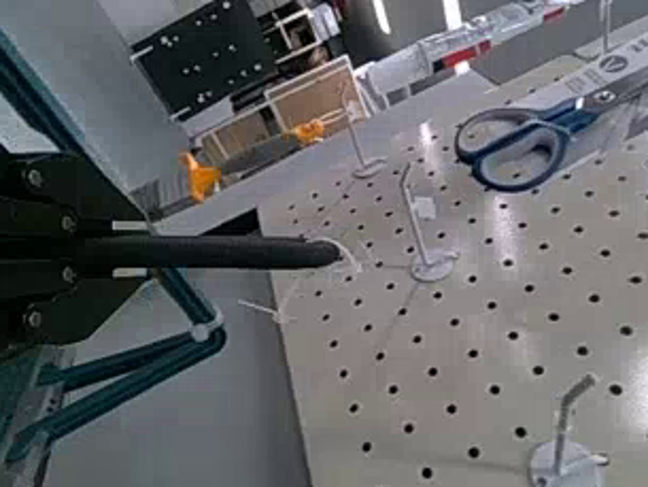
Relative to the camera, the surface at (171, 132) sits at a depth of 500.2 cm.
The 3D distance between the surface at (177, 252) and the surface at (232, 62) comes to 470.4 cm.
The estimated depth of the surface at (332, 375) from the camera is 33.0 cm.
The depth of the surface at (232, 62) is 442.3 cm.
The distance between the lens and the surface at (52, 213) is 10.8 cm.
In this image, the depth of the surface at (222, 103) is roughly 487.7 cm.
